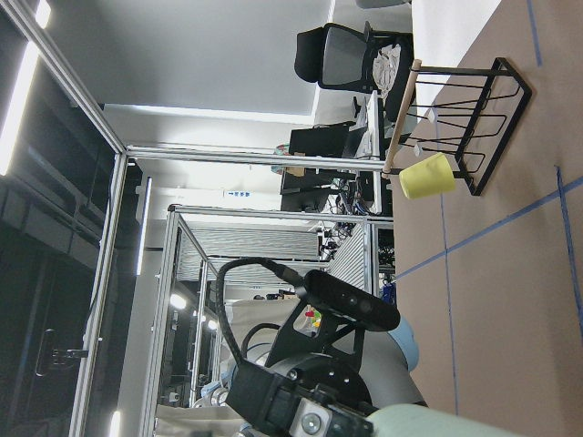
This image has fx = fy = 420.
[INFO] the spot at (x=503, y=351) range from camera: 28 inches
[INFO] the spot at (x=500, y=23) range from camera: 30 inches
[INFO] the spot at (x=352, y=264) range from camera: 90 inches
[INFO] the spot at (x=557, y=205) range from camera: 24 inches
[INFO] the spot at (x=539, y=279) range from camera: 25 inches
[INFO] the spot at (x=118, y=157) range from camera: 56 inches
